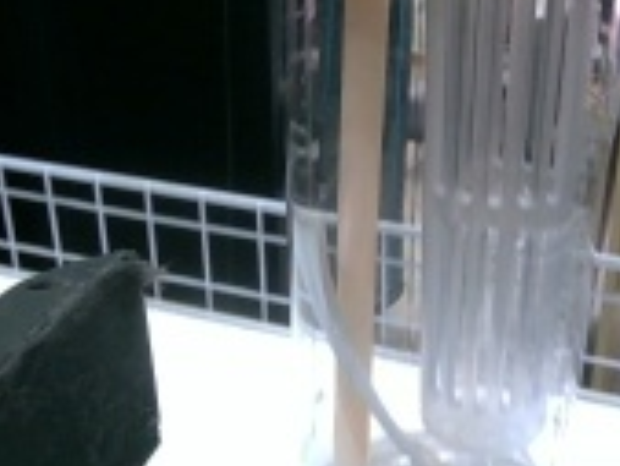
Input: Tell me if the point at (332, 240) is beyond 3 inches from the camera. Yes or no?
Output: Yes
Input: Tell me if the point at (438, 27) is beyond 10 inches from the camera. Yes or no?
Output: No
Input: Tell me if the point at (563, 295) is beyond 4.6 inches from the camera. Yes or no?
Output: Yes
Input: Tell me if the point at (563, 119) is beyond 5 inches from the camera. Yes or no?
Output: Yes
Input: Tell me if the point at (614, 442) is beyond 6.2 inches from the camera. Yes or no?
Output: Yes
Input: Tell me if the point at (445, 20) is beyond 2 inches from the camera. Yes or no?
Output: Yes
